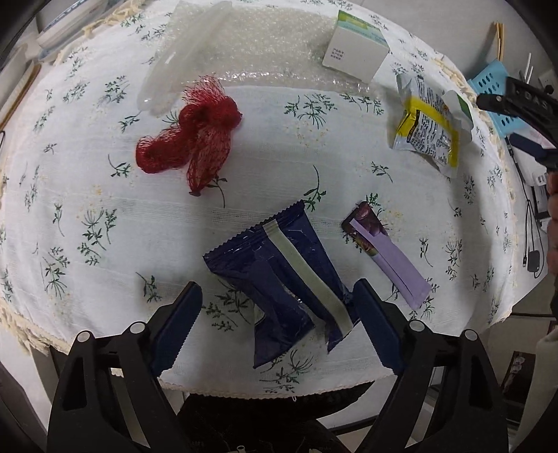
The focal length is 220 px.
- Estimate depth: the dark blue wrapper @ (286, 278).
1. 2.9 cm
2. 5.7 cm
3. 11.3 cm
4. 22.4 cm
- 3
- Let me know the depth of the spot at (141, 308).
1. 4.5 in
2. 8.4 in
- 1
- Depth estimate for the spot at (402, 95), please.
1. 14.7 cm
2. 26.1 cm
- 1
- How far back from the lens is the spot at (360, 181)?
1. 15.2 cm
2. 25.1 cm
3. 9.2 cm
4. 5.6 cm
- 1
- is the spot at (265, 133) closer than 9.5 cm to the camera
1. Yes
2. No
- 2
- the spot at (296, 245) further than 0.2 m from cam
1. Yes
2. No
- 2
